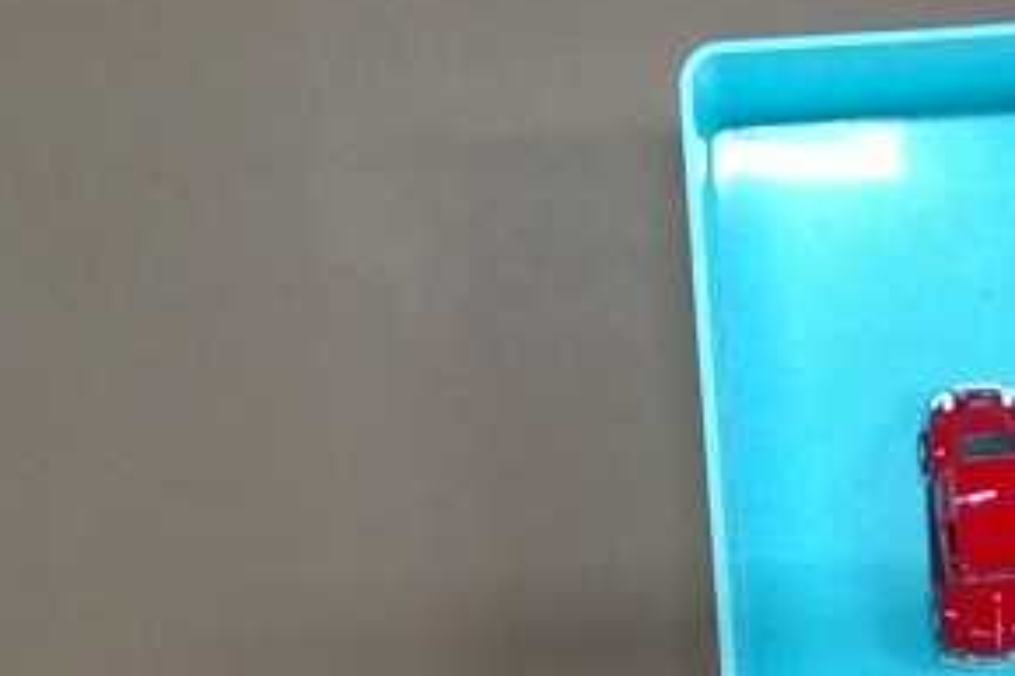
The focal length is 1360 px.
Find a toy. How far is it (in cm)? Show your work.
Position in the image: (985, 530)
Edges: (976, 389), (993, 658)
Span in the image = √((993 − 976)² + (658 − 389)²) = 270 px
Physical span ≈ 10.9 cm
Distance from the camera = focal length × physical span ÷ span in the image = 1360 × 10.9 ÷ 270 = 54.9 cm
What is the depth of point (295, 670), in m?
0.574
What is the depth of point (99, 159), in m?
0.551
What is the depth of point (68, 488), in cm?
56.5
